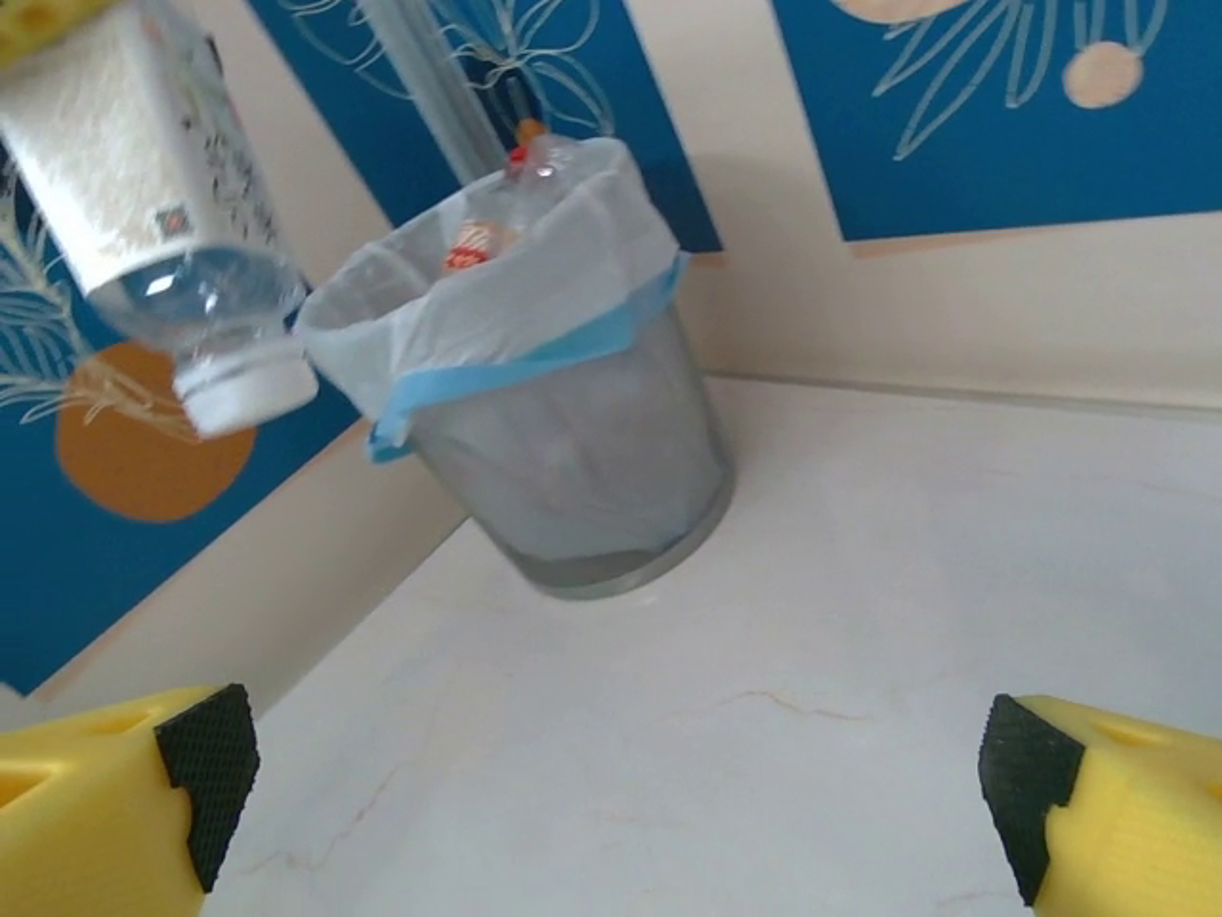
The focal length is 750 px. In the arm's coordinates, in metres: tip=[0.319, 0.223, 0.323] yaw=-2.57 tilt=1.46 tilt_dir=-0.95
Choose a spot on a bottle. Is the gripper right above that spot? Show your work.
Bottle: at (163, 213)
Spot straight below the gripper: below the picture
Gap right in the picture: about -0.103 m
Gap up in the picture: about 0.146 m
Picture right, in the arm's axes = (cos(yaw), sin(yaw)) = (cos(-2.57), sin(-2.57)) = (-0.841, -0.541)
Picture up, in the arm's axes = (-sin(yaw), cos(yaw)) = (0.541, -0.841)
Move = gap right * picture right + gap up * picture up = -0.103 * (-0.841, -0.541) + 0.146 * (0.541, -0.841) = (0.166, -0.067) m
New position = tip + move = (0.319, 0.223) + (0.166, -0.067) = (0.485, 0.156) m
Length of the move = sqrt(0.166^2 + (-0.067)^2) = 0.179 m
Lined up (within 0.02 m)? 0.179 >= 0.02, so no
